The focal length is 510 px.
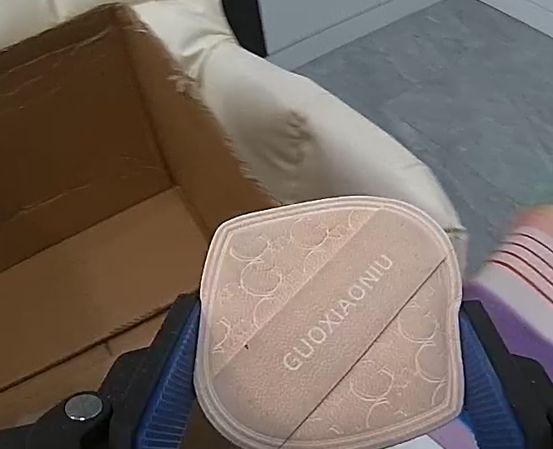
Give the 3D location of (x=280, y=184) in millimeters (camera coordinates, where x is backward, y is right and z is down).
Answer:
(-467, 4, -36)

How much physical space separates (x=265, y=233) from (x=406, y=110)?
1.118 m

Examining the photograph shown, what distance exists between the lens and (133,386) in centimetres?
8.5

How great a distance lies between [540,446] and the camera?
0.217 ft

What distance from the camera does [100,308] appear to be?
44.0cm

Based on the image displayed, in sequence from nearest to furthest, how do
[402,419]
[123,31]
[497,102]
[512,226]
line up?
[402,419] → [123,31] → [512,226] → [497,102]

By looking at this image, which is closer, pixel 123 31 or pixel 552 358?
pixel 552 358

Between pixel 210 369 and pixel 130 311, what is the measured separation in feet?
1.152

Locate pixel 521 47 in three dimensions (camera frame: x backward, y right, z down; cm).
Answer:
(-125.4, 68.0, -48.8)

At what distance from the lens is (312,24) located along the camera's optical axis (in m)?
1.245

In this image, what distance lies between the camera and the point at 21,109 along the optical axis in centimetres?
38.4

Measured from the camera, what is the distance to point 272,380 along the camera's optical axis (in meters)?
0.102

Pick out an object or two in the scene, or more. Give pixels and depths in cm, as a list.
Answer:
- pink powder puff [330, 339]: 10.7 cm
- box [22, 168]: 42.5 cm

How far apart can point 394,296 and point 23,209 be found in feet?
1.437

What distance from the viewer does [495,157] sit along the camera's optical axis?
1033 mm

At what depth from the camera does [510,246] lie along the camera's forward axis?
1.240 ft

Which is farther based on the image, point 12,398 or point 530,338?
point 12,398

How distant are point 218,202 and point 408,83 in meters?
1.012
